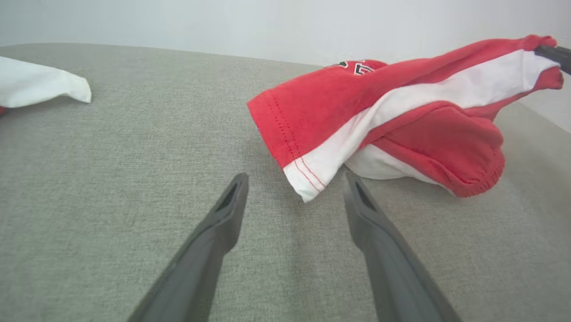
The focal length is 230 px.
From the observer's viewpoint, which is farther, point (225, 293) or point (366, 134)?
point (366, 134)

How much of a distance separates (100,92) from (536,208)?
0.47 meters

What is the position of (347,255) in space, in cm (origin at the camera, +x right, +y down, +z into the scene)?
(4.3, 6.5, 15.5)

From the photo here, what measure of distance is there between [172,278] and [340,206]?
142 millimetres

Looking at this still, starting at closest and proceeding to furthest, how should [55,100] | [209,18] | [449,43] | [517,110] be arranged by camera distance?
[55,100], [517,110], [209,18], [449,43]

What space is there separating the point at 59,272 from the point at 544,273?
347 millimetres

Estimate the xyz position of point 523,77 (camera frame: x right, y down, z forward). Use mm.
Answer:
(207, -74, 189)

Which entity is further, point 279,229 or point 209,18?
point 209,18

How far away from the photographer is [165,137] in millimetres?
202

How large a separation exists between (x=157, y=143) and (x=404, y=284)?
201 millimetres

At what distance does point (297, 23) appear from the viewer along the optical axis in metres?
0.57

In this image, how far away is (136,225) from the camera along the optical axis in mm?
145

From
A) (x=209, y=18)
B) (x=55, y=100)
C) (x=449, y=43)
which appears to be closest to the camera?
(x=55, y=100)

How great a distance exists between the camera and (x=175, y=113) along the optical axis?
228 millimetres

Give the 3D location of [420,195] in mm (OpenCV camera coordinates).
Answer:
(123, 31, 205)

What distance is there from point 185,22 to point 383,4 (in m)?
0.47

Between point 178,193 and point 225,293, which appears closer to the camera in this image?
point 225,293

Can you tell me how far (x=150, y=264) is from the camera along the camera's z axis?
0.432ft

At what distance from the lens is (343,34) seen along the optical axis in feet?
1.95

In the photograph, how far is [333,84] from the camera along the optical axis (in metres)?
0.16

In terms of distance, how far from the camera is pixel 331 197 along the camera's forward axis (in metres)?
0.18

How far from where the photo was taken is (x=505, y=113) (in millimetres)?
395

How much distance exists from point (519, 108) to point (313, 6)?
494 mm
